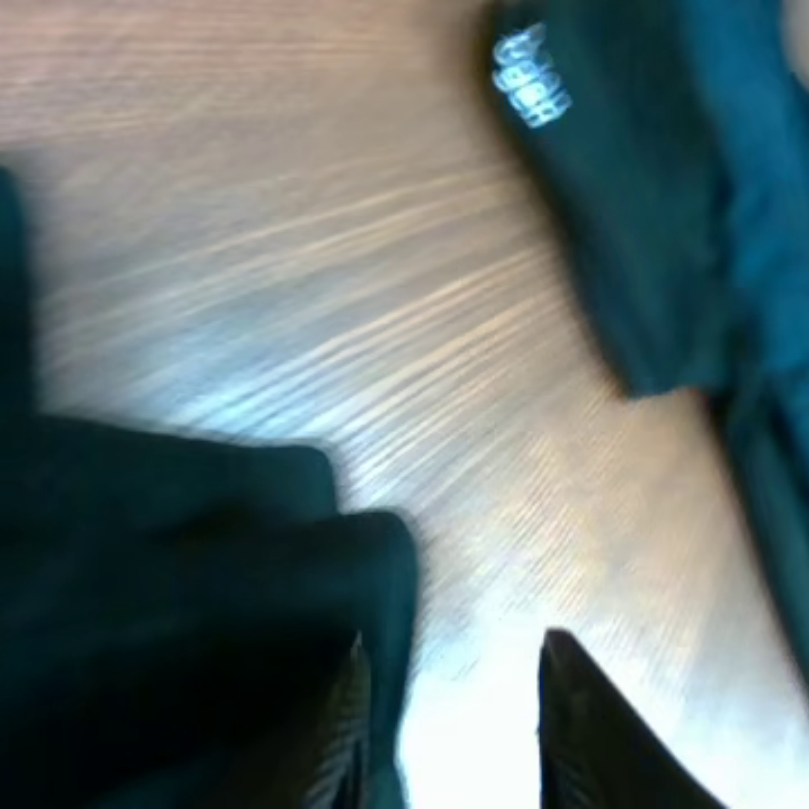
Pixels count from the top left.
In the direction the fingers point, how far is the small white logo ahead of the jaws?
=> About 16.2 cm.
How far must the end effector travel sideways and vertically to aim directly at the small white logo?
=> Right: 2.0 cm, up: 6.5 cm.
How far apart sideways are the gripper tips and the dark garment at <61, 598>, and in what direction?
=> Left: 5.2 cm.
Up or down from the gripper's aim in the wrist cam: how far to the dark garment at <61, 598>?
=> Up: 0.7 cm.
